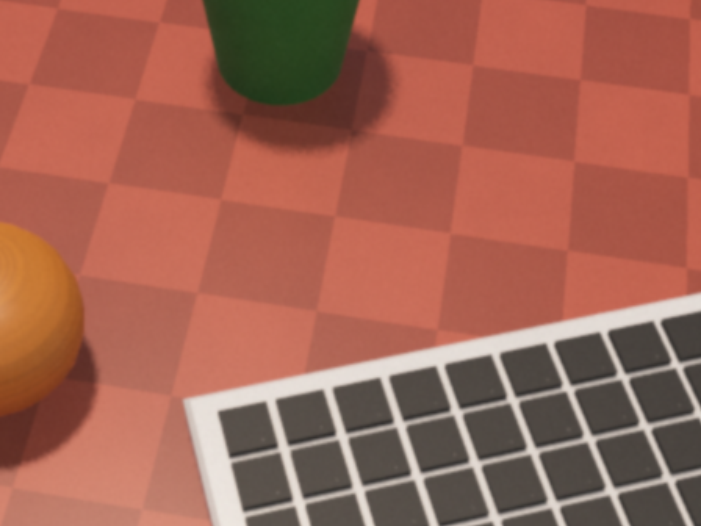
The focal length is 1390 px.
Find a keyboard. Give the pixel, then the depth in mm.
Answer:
(565, 522), 425 mm

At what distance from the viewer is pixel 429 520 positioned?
42.4 centimetres

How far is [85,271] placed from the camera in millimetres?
488

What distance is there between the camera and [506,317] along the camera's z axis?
0.486m

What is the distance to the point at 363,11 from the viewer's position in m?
0.571

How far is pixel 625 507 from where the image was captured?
42.7 centimetres

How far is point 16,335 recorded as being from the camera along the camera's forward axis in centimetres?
41.3
